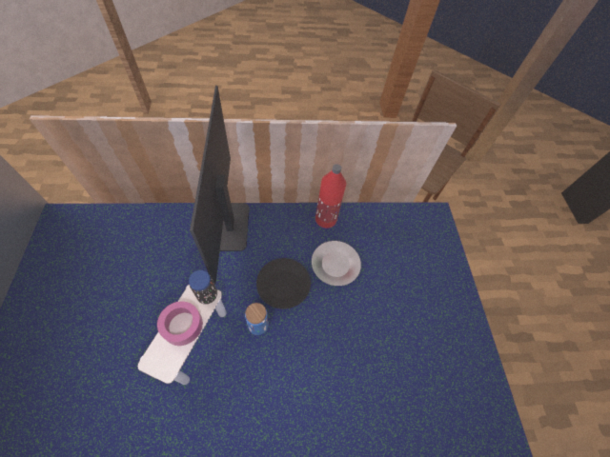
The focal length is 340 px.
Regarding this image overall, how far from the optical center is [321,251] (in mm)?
1283

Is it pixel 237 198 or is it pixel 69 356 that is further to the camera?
pixel 237 198

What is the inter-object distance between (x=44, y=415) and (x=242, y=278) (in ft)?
2.224

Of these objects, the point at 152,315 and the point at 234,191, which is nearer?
the point at 152,315

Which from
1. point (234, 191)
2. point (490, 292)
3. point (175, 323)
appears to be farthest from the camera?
point (490, 292)

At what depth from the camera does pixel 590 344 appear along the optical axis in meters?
2.017

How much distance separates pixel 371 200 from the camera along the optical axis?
1838 millimetres

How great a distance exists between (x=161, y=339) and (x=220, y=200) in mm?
462

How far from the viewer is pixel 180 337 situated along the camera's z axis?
3.007ft

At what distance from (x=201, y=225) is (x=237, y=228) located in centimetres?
41.4

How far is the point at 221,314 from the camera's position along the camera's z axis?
112.0cm

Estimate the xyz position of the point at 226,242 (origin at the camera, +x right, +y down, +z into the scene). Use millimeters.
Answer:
(-298, 52, 1280)

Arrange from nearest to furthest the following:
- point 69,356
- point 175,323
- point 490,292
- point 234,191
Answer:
1. point 175,323
2. point 69,356
3. point 234,191
4. point 490,292

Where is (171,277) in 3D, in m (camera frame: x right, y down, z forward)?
(-0.478, 0.175, 1.203)

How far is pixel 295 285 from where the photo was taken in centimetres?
121.4

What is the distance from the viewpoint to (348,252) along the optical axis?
129.0cm

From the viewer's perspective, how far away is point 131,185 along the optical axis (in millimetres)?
1629

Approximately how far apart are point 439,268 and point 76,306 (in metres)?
1.296

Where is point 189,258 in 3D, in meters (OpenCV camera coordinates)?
(-0.428, 0.111, 1.246)

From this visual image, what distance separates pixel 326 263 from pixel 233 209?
0.430 metres

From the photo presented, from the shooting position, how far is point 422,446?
984 millimetres

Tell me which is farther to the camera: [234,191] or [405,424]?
[234,191]

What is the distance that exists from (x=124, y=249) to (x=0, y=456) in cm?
65.2
